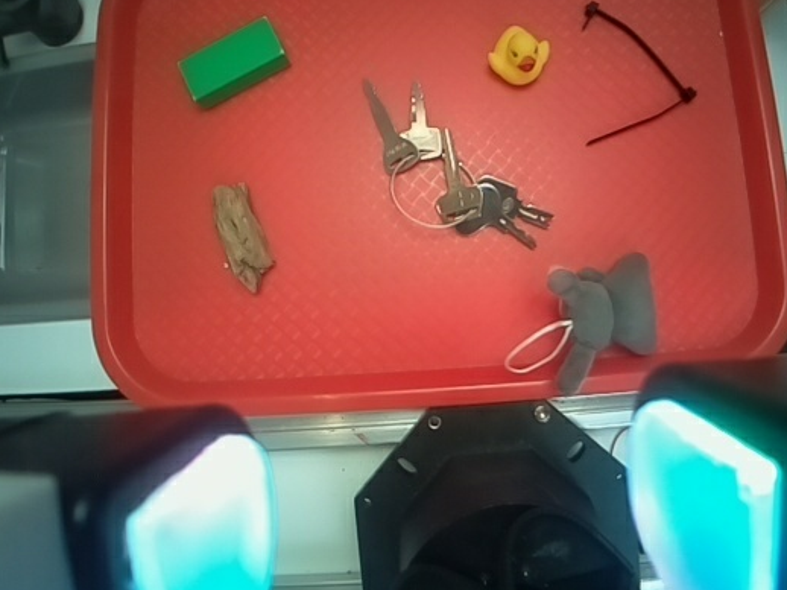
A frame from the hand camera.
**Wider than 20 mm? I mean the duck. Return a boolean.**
true

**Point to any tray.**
(129,271)

